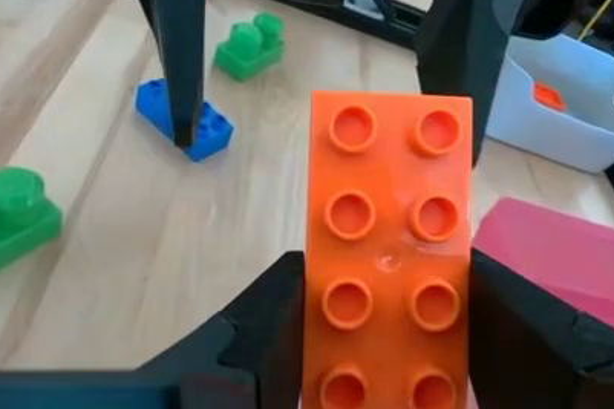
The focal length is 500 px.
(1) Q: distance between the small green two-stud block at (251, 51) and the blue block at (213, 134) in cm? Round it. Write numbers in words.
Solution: Ten centimetres
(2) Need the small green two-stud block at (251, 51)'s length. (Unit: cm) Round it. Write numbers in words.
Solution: Six centimetres
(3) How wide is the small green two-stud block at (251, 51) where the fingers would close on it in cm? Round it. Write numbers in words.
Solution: Four centimetres
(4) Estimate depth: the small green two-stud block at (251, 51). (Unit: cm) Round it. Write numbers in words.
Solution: Thirty-nine centimetres
